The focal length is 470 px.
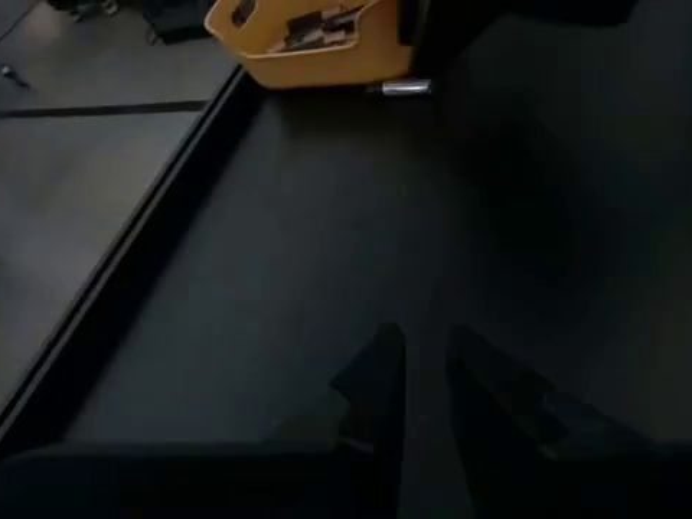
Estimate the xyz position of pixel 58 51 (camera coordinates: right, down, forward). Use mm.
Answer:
(-1884, -1370, 3183)

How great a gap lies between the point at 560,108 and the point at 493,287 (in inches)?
4.32

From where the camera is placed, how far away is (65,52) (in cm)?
311.5

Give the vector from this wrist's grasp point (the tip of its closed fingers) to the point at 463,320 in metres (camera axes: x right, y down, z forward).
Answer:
(0.034, 0.007, 0.091)

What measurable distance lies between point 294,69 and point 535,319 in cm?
22.5

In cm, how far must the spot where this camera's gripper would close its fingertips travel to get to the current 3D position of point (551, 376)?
9.2

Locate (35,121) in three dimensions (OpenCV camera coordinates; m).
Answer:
(-1.723, -0.766, 2.700)

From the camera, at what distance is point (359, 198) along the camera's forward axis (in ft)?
0.86

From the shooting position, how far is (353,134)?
0.964 feet

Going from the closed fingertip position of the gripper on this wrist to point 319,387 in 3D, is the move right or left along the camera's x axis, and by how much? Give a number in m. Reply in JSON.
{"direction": "left", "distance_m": 0.029}

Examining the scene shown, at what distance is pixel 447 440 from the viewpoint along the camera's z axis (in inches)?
6.95

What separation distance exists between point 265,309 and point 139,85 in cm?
254.5

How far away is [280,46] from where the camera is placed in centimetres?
36.1

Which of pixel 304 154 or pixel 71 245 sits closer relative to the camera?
pixel 304 154

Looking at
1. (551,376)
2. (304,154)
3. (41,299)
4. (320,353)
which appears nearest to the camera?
(551,376)

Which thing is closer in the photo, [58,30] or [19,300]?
[19,300]

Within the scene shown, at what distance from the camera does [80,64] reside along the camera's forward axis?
114.26 inches

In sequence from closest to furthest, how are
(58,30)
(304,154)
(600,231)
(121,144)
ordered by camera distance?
(600,231)
(304,154)
(121,144)
(58,30)

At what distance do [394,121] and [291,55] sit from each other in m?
0.08

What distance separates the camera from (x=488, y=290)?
7.93 inches

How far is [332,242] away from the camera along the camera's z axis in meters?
0.25

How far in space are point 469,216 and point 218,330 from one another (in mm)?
144

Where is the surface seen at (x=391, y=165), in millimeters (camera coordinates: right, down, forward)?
(26, -54, 267)

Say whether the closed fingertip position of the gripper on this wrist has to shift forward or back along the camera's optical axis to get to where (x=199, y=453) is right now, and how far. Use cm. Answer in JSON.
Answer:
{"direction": "back", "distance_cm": 7.2}

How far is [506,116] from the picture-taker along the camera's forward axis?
25.1 cm

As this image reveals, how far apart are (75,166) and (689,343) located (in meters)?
2.54

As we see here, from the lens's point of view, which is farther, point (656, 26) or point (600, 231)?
point (656, 26)
